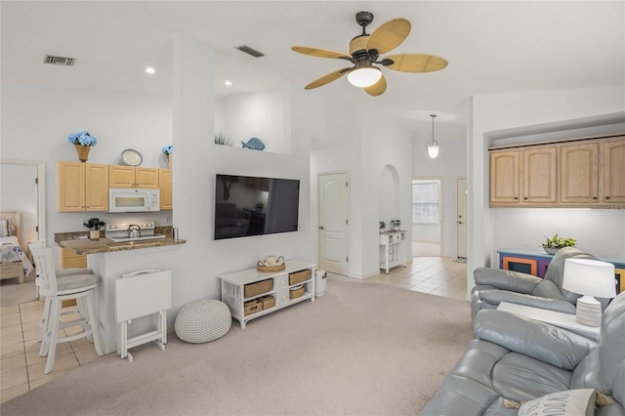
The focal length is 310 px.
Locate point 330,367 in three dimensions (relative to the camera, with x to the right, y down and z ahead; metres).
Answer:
(0.15, 1.36, 2.67)

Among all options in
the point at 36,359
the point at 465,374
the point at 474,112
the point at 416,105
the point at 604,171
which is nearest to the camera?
the point at 465,374

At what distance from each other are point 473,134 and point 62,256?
234 inches

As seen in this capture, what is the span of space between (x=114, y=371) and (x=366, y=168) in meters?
4.61

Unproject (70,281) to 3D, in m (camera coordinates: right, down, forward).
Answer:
(-2.16, 0.66, 2.79)

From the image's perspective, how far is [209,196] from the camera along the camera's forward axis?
3.65 metres

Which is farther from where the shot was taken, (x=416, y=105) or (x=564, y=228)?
(x=416, y=105)

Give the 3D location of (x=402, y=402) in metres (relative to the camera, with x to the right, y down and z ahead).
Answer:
(0.63, 1.37, 2.20)

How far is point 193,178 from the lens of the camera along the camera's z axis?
350 centimetres

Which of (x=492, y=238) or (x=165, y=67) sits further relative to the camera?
(x=492, y=238)

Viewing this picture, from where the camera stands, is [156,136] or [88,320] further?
[156,136]

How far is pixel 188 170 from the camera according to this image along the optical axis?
346 cm

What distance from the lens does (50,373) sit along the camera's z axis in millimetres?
2602

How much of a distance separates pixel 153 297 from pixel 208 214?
1065mm

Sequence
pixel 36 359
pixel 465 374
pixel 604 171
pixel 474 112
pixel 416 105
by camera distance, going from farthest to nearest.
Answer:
pixel 416 105 → pixel 474 112 → pixel 604 171 → pixel 36 359 → pixel 465 374

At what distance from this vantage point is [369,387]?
2.39 m

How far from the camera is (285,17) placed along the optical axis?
8.91 ft

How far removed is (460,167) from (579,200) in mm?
4349

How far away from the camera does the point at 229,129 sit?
18.2 feet

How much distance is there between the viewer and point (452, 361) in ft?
9.02

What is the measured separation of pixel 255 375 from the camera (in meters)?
2.54

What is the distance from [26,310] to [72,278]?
2130mm

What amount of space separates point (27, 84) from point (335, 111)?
444cm
